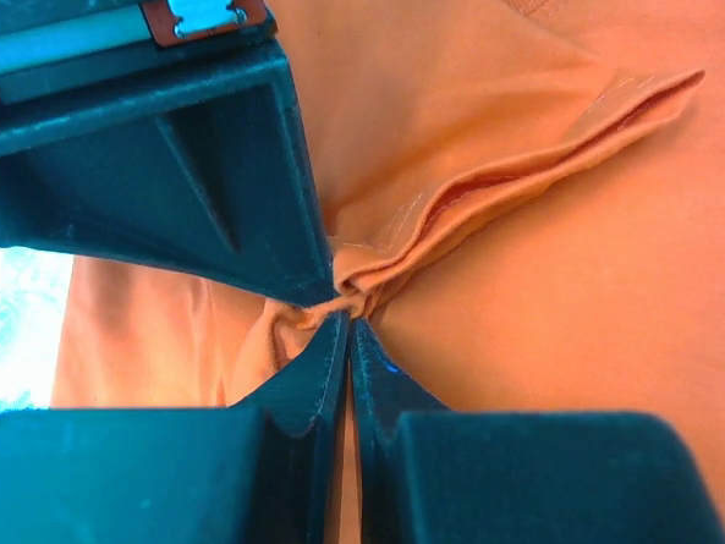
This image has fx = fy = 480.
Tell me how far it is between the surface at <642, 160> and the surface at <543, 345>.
Approximately 5.8 centimetres
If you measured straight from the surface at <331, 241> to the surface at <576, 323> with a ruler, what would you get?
Approximately 7.5 centimetres
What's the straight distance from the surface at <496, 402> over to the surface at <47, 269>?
Approximately 20.8 centimetres
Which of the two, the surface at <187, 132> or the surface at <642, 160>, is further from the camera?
The surface at <642, 160>
